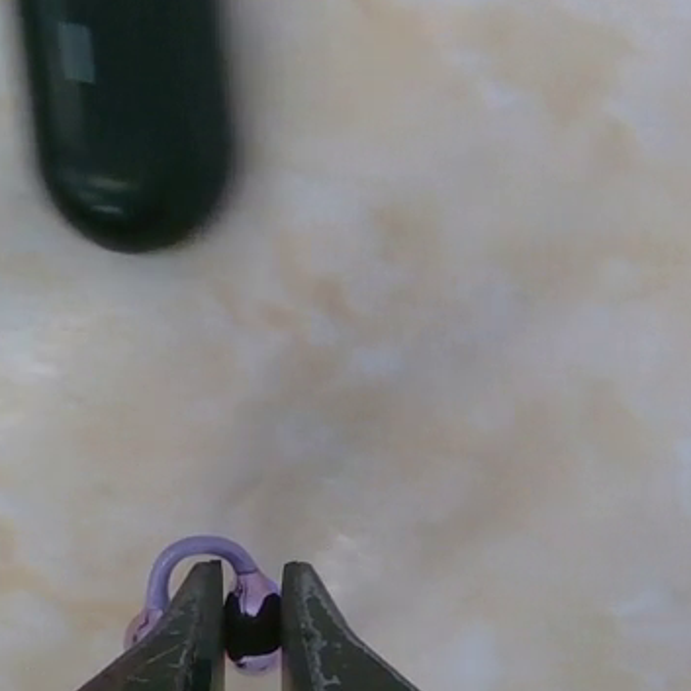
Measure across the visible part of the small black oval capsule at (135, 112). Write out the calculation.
Real size ≈ 3.5 cm
Endpoints: (34, 123), (227, 104)
Size in pixels = sqrt((227 - 34)^2 + (123 - 104)^2) = 194 px
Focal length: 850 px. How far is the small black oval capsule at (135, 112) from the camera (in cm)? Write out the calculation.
Depth = focal length * real size / size in pixels = 850 * 3.5 / 194 = 15.3 cm
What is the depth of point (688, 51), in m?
0.180
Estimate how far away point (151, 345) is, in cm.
17.8
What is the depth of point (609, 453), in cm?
19.0
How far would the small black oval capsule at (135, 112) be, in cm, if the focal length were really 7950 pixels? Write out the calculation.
Depth = focal length * real size / size in pixels = 7950 * 3.5 / 194 = 143.4 cm
